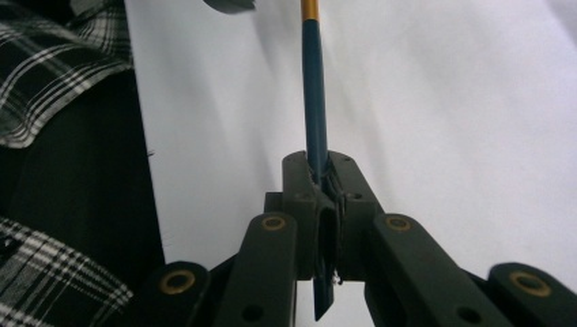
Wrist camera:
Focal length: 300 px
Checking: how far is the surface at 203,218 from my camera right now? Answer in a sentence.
The camera is 16.6cm from the surface at 203,218.
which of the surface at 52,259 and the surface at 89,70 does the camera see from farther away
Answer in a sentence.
The surface at 89,70, it's more distant.
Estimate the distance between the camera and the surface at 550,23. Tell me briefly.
20.2cm or so.
